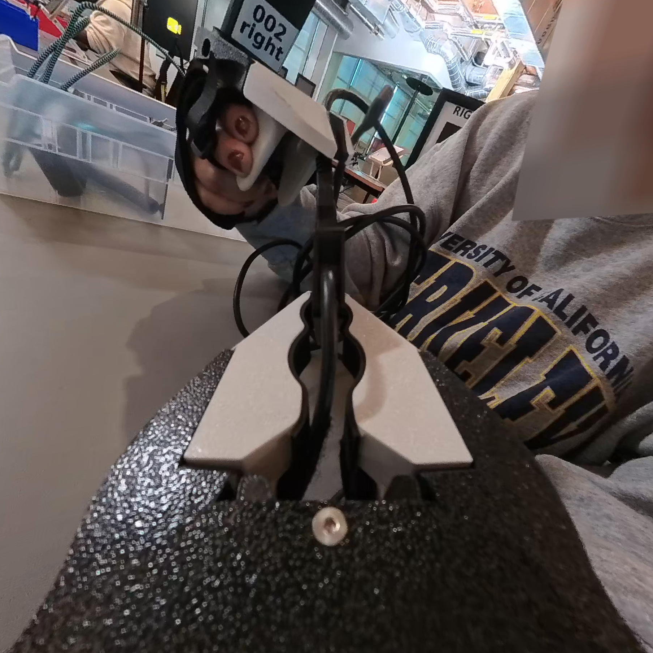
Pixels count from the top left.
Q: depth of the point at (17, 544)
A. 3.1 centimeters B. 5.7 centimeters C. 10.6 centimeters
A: C
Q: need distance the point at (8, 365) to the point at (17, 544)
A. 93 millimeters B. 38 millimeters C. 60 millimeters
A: A
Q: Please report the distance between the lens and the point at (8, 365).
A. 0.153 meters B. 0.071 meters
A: A
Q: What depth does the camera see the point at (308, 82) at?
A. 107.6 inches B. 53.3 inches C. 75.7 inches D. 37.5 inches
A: A
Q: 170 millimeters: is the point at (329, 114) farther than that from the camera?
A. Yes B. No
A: B
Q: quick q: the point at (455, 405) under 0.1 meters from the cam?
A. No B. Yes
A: B
